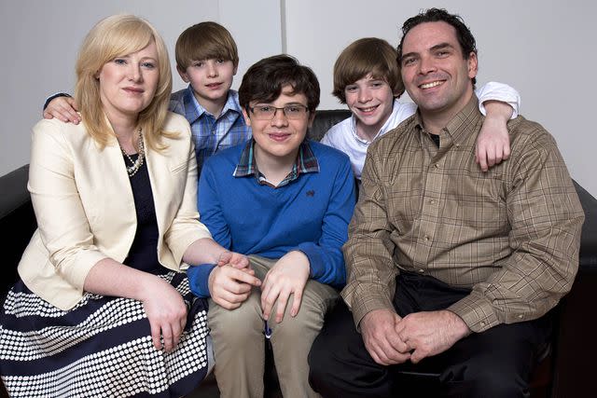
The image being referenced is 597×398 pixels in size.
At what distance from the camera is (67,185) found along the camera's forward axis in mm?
1759

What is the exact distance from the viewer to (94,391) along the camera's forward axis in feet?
5.21

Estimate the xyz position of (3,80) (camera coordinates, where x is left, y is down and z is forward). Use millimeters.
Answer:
(1822, -731, 3703)

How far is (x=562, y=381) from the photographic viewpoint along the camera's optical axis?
169 cm

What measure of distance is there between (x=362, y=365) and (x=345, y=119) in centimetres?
116

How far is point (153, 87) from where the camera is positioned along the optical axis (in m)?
1.88

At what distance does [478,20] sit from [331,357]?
2.44 m

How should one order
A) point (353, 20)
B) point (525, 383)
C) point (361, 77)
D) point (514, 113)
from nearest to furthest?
point (525, 383)
point (514, 113)
point (361, 77)
point (353, 20)

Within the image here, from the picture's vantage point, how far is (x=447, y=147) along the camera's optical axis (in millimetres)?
1812

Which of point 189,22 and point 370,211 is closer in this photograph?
point 370,211

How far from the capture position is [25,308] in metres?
1.77

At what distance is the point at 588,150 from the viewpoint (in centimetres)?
361

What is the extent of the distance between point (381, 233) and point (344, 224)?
13 centimetres

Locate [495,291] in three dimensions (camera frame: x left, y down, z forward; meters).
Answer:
(-0.52, 0.24, 1.59)

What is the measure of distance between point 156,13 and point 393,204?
2.21 meters

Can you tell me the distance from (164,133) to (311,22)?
1.73 meters

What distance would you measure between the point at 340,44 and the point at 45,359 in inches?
95.2

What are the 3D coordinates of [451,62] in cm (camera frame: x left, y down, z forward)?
(-47, -42, 185)

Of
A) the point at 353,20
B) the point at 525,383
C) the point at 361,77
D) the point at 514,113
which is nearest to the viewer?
the point at 525,383

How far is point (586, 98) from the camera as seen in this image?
138 inches

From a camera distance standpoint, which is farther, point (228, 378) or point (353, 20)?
point (353, 20)

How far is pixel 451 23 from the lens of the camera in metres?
1.91
